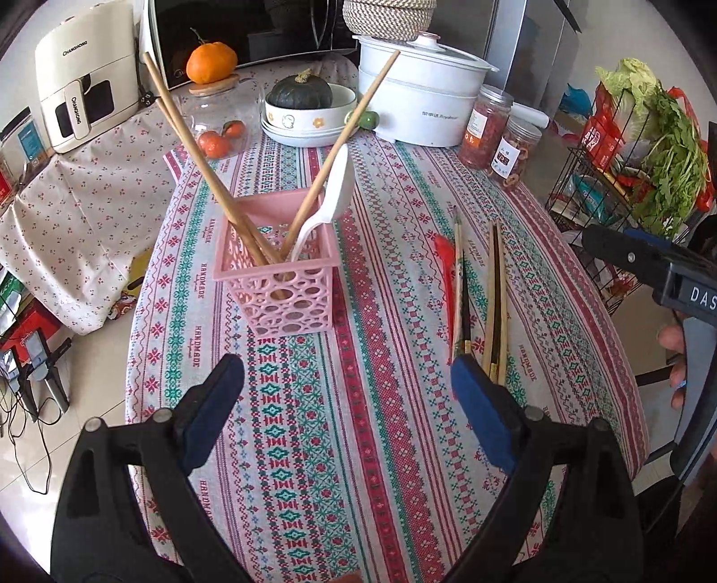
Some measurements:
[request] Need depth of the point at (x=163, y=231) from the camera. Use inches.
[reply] 11.4 inches
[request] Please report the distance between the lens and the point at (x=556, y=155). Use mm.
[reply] 1285 millimeters
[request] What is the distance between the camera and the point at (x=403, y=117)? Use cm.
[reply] 37.0 centimeters
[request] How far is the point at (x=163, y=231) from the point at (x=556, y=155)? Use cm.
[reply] 206.3 centimeters
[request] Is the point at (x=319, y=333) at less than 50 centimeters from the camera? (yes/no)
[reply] Yes
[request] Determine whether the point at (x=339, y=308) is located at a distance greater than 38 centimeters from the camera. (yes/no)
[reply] No
